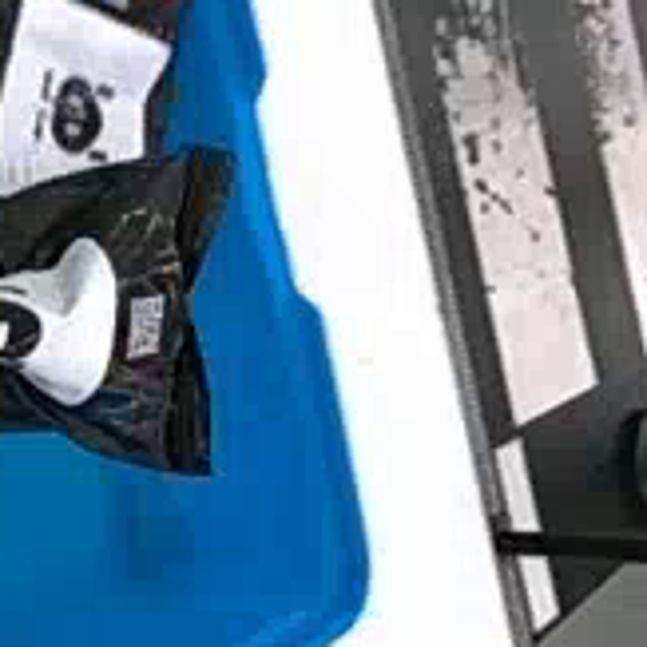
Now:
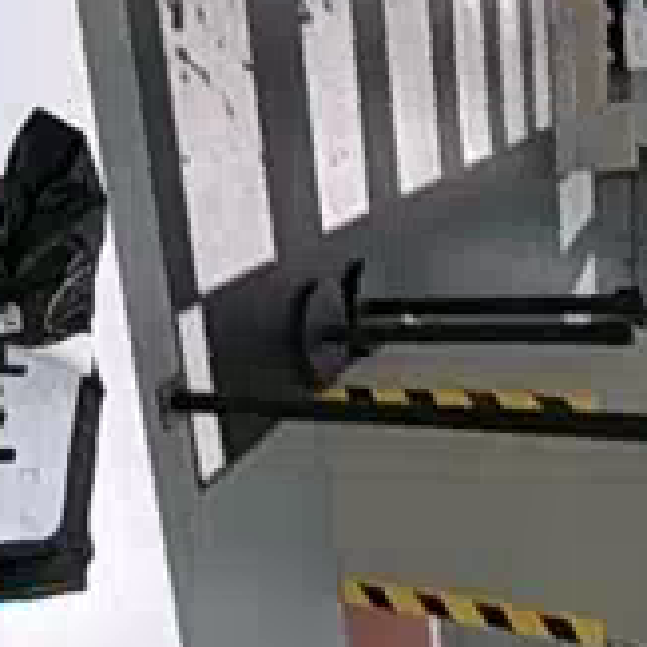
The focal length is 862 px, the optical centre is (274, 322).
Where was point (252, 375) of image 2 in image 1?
[580, 512]
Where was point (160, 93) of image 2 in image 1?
[461, 226]
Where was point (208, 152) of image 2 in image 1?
[515, 281]
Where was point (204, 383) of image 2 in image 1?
[529, 521]
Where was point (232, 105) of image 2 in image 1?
[536, 230]
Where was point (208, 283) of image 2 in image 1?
[524, 416]
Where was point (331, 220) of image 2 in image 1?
out of view
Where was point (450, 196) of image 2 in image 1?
out of view
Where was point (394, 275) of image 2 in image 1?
out of view
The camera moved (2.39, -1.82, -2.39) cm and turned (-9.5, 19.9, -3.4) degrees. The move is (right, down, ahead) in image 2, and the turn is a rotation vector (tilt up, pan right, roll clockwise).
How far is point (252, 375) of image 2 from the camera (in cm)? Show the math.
Match in image 1: (580, 512)
Lens distortion: small
With the camera's turn undone = (580, 512) rotated by (9.5, -19.9, 3.4) degrees = (258, 366)
Parallax in y = 366 − 375 = -9 px, too small to triangulate
Depth by eye ≈ 226.5 cm
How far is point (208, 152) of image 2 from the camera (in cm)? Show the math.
Match in image 1: (515, 281)
Lens distortion: small
With the camera's turn undone = (515, 281) rotated by (9.5, -19.9, 3.4) degrees = (217, 143)
Parallax in x = 217 − 208 = 9 px, too small to triangulate
Depth by eye ≈ 205.4 cm
